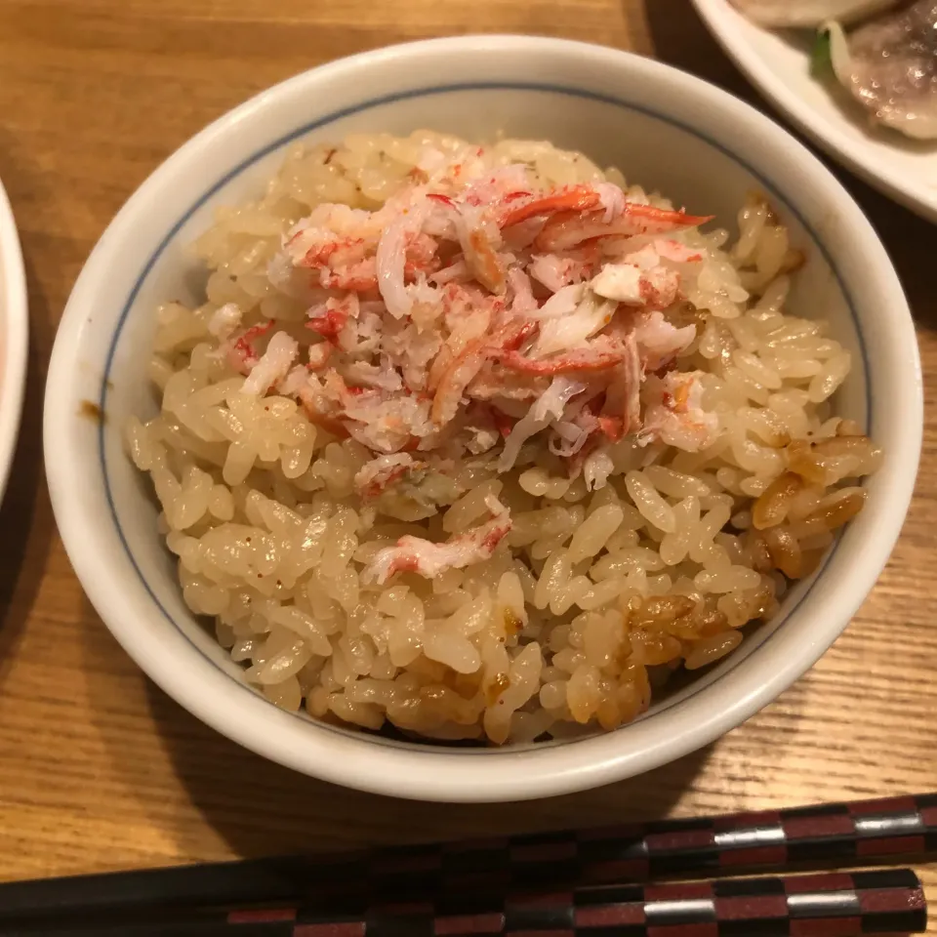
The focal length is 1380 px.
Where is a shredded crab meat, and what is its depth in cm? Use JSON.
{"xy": [479, 326], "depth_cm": 18.1}
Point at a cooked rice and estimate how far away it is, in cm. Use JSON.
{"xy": [561, 537], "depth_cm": 18.6}
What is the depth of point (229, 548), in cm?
18.4
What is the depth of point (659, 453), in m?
0.190
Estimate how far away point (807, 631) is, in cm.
17.1
